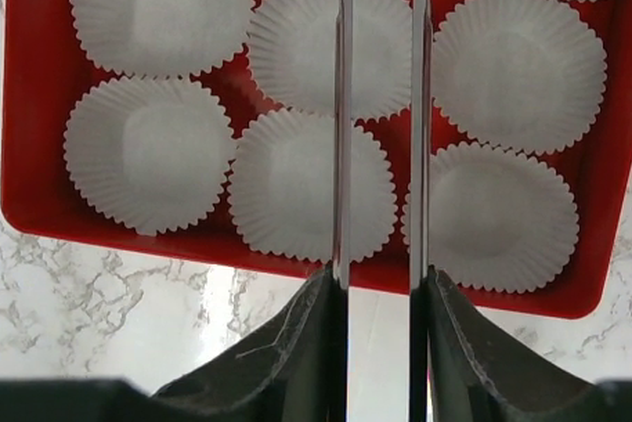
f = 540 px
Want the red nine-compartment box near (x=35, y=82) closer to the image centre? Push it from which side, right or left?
left

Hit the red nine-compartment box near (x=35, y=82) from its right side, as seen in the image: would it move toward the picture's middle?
no

